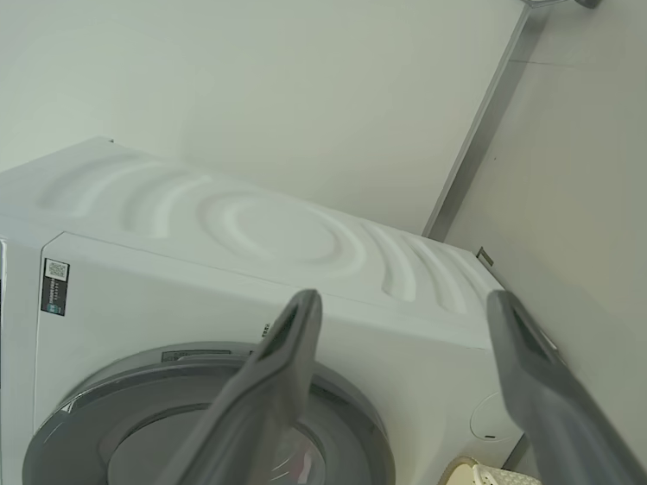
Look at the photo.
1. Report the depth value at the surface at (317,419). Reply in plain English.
The surface at (317,419) appears at a camera distance of 529mm.
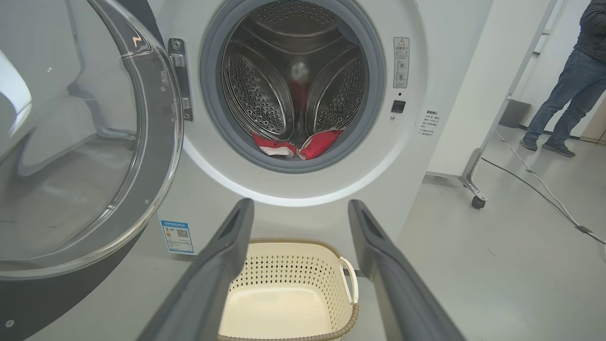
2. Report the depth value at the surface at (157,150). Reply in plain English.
The surface at (157,150) appears at a camera distance of 328mm.
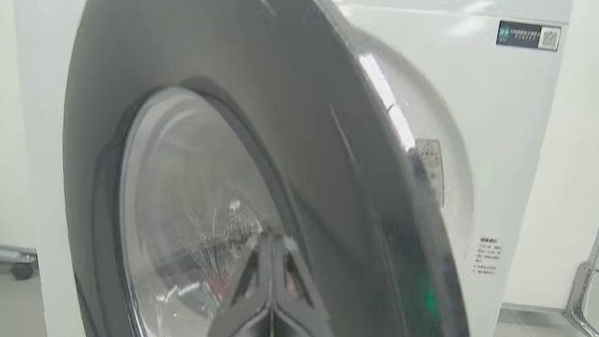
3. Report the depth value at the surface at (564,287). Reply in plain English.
The surface at (564,287) appears at a camera distance of 1116mm.
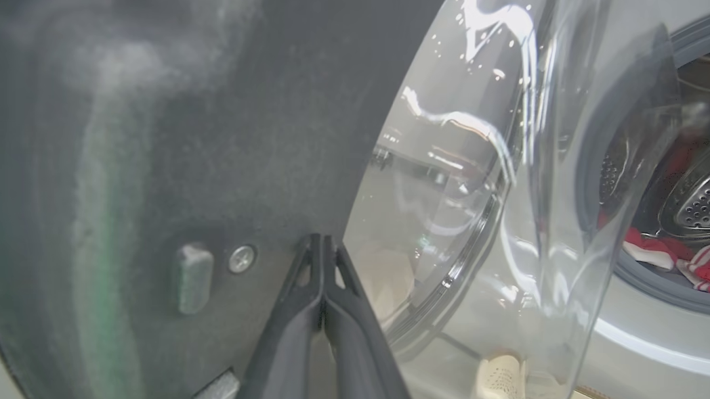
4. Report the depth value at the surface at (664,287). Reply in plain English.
The surface at (664,287) appears at a camera distance of 412mm.
